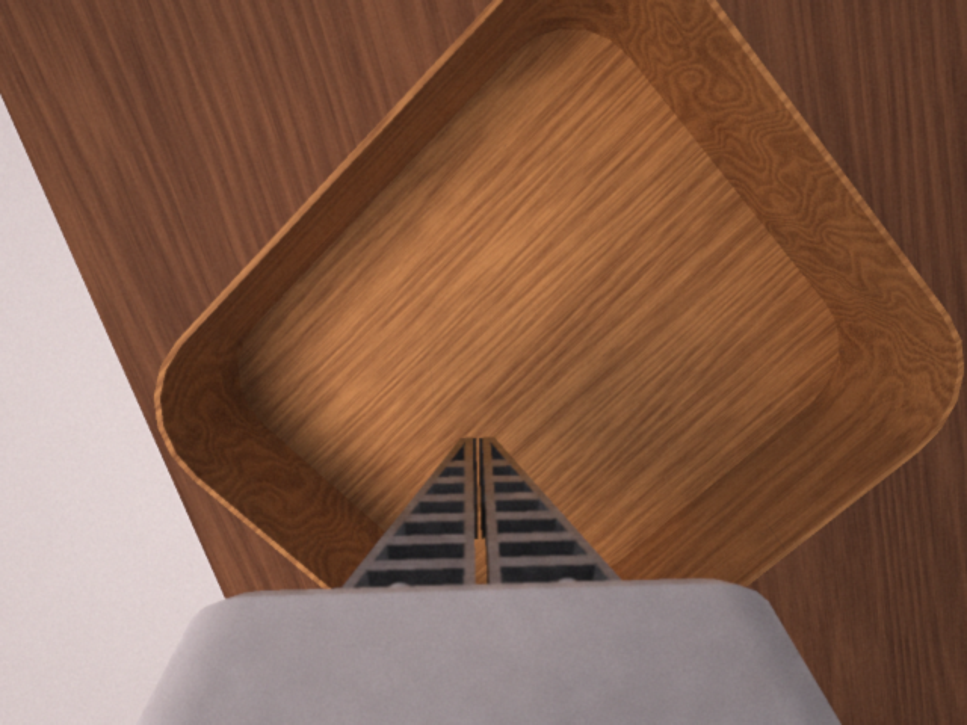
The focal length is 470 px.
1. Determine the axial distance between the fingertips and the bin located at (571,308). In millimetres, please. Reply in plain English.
The approach depth from the fingertips to the bin located at (571,308) is about 83 millimetres.
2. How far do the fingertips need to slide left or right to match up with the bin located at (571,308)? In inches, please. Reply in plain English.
Measured sideways from the fingers, the position of the bin located at (571,308) is 1.9 inches right.
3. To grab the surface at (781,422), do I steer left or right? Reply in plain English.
To bring the tool in line with the surface at (781,422), nudge it right.
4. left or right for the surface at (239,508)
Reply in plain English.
Relative to the gripper, the surface at (239,508) is on the left.
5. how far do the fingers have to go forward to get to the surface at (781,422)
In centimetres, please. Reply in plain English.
Along the tool axis, the surface at (781,422) sits beyond the tool tip by 6.4 centimetres.
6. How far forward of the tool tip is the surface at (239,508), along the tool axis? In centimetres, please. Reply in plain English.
For the fingertips to be even with the surface at (239,508), the arm must advance 0.8 centimetres.
